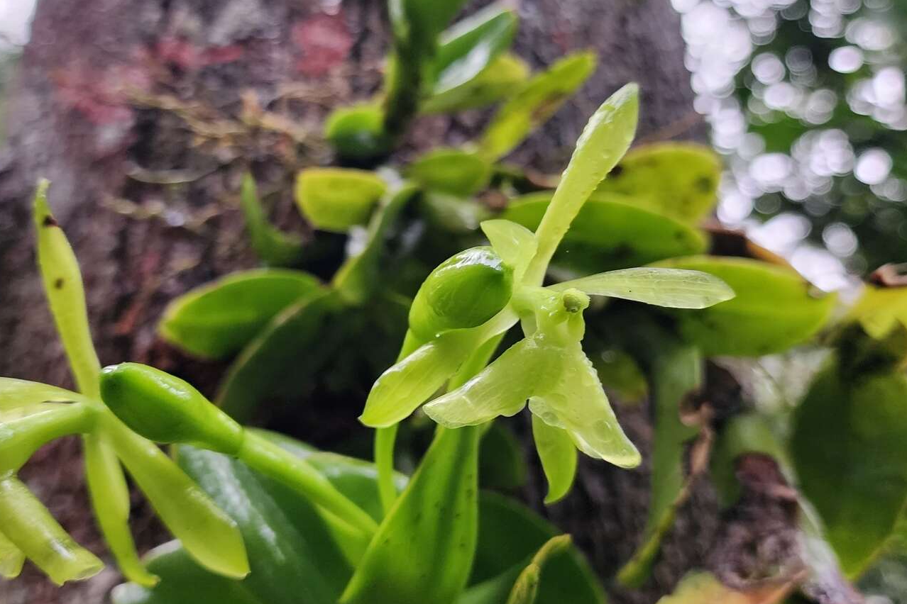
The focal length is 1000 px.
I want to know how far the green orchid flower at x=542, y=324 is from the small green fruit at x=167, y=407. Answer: around 3.7 centimetres
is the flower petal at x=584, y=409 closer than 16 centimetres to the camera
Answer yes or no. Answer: yes
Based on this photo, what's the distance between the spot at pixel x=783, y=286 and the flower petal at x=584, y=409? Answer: around 6.1 centimetres
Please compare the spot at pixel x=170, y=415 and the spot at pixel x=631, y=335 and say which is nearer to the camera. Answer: the spot at pixel x=170, y=415
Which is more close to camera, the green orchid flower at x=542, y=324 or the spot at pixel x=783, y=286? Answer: the green orchid flower at x=542, y=324
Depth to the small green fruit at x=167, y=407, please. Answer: around 9.6 centimetres
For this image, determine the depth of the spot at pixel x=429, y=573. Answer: around 10.5 centimetres
